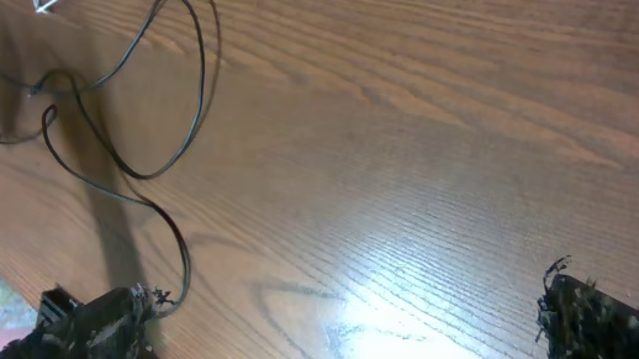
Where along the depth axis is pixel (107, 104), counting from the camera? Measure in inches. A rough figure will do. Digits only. 22
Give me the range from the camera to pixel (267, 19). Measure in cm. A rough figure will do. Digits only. 42
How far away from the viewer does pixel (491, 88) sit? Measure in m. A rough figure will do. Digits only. 0.31
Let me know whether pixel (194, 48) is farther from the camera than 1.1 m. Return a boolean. false
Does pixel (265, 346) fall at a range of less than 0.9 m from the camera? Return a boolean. true
